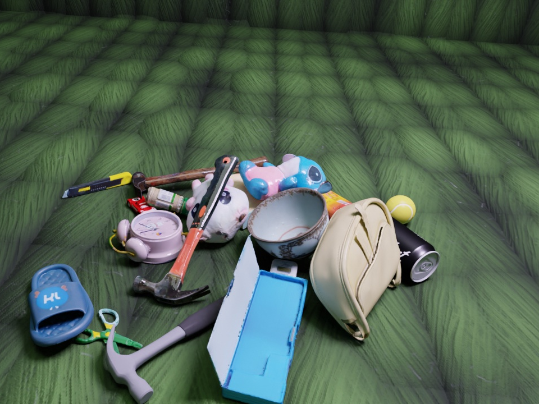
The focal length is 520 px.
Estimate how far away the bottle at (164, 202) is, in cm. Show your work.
Edges: (146, 195), (186, 206)
Actual size across the view ~ 9.2 cm
Apparent size = sqrt((186 - 146)**2 + (206 - 195)**2) = 41 px
Depth = focal length * actual size / apparent size = 520 * 9.2 / 41 = 116.7 cm
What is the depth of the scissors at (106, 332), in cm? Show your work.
Edges: (79, 335), (140, 348)
Actual size across the view ~ 10.3 cm
Apparent size = sqrt((140 - 79)**2 + (348 - 335)**2) = 62 px
Depth = focal length * actual size / apparent size = 520 * 10.3 / 62 = 86.4 cm
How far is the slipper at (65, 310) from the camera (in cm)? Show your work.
Edges: (57, 264), (57, 344)
Actual size across the view ~ 13.6 cm
Apparent size = 344 - 264 = 80 px
Depth = focal length * actual size / apparent size = 520 * 13.6 / 80 = 88.4 cm
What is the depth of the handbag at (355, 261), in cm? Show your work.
Edges: (361, 199), (360, 340)
Actual size across the view ~ 24.8 cm
Apparent size = sqrt((361 - 360)**2 + (340 - 199)**2) = 141 px
Depth = focal length * actual size / apparent size = 520 * 24.8 / 141 = 91.5 cm
